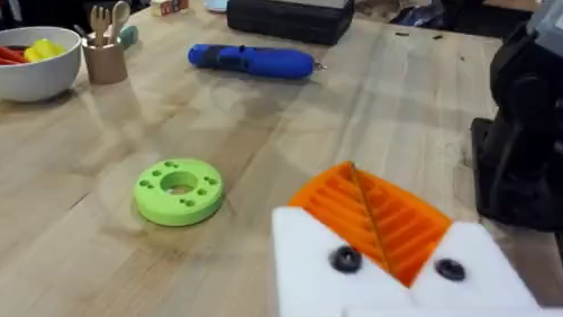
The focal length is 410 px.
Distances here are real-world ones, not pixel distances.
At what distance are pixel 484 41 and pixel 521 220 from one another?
1.880ft

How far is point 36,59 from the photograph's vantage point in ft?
1.839

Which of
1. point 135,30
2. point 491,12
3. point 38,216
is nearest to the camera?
point 38,216

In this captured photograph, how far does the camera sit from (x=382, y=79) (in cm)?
68.3

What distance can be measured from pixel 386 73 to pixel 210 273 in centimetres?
49.4

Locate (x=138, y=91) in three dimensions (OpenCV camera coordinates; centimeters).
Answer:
(-21.6, -10.1, 60.6)

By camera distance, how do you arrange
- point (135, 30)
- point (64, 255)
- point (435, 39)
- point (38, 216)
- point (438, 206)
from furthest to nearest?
1. point (435, 39)
2. point (135, 30)
3. point (438, 206)
4. point (38, 216)
5. point (64, 255)

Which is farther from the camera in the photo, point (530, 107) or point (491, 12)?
point (491, 12)

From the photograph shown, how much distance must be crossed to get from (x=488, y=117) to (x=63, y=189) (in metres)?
0.558

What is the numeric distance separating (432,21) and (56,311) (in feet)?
5.129

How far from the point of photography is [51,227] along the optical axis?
37.3 centimetres

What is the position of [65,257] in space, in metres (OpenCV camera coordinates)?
(-0.189, 0.087, 0.345)

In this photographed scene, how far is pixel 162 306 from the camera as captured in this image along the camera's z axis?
315 millimetres

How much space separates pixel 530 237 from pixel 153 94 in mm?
498

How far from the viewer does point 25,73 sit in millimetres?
501

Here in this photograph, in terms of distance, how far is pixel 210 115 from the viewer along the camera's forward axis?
0.558 meters

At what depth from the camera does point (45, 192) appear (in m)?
0.411

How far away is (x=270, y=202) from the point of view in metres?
0.422

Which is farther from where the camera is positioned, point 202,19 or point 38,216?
point 202,19

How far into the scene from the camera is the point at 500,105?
0.418 m

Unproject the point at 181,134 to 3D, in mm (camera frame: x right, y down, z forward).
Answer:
(-128, -31, 516)

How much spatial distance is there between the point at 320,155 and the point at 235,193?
0.123 m
